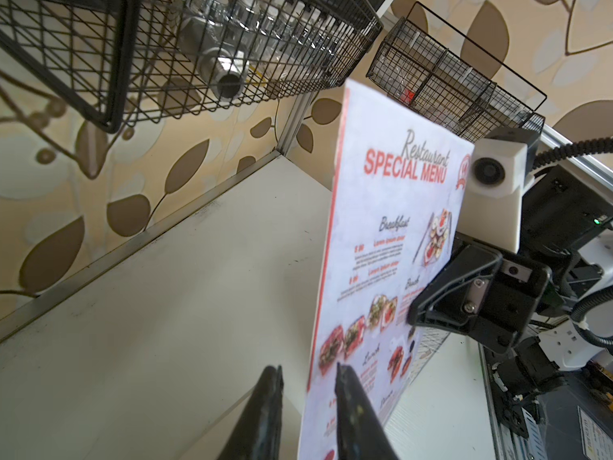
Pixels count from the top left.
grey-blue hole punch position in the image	can't see any grey-blue hole punch
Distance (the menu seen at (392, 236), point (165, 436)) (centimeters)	34.7
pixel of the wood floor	not in view
